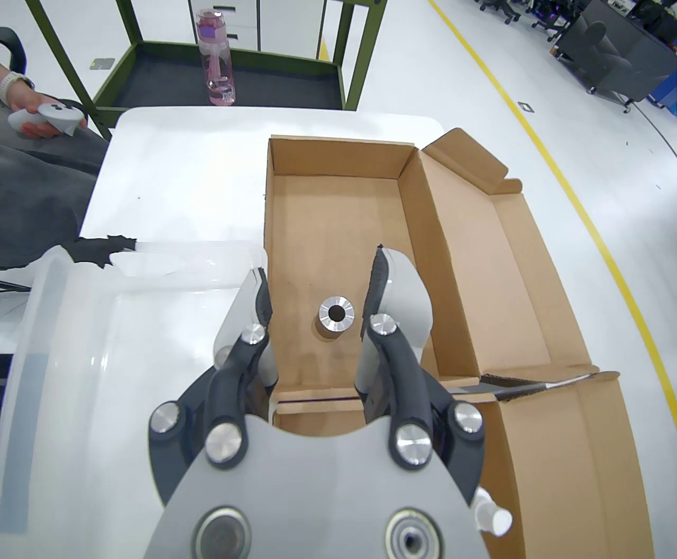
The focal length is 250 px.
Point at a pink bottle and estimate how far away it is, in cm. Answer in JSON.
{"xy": [217, 58], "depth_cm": 61.2}
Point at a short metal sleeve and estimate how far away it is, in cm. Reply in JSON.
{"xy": [336, 317], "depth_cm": 27.2}
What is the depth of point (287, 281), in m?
0.326
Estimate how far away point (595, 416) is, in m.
0.303
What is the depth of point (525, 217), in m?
0.439
